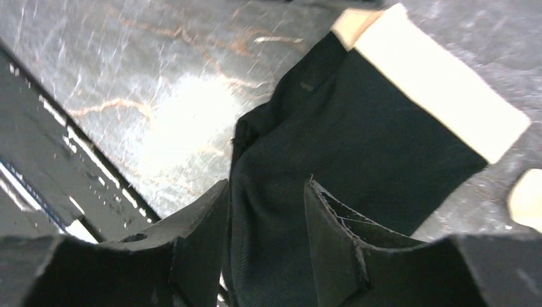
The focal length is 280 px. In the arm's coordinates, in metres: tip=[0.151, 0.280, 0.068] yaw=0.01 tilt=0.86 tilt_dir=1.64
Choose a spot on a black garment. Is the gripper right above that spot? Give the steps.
Black garment: at (339, 131)
Spot straight below the gripper: (271, 175)
Offset right in the picture ≈ 0.046 m
Offset up in the picture ≈ 0.032 m
Picture right, in the arm's axes = (cos(yaw), sin(yaw)) = (cos(0.01), sin(0.01)) = (1.000, 0.010)
Picture up, in the arm's axes = (-sin(yaw), cos(yaw)) = (-0.010, 1.000)
Move = offset right · picture right + offset up · picture up = 0.046 · (1.000, 0.010) + 0.032 · (-0.010, 1.000) = (0.046, 0.032) m
Target = tip + move = (0.151, 0.280) + (0.046, 0.032) = (0.197, 0.312) m
Length of the move = √(0.046² + 0.032²) = 0.056 m
Lined up (within 0.02 m)? 0.056 ≥ 0.02, so no
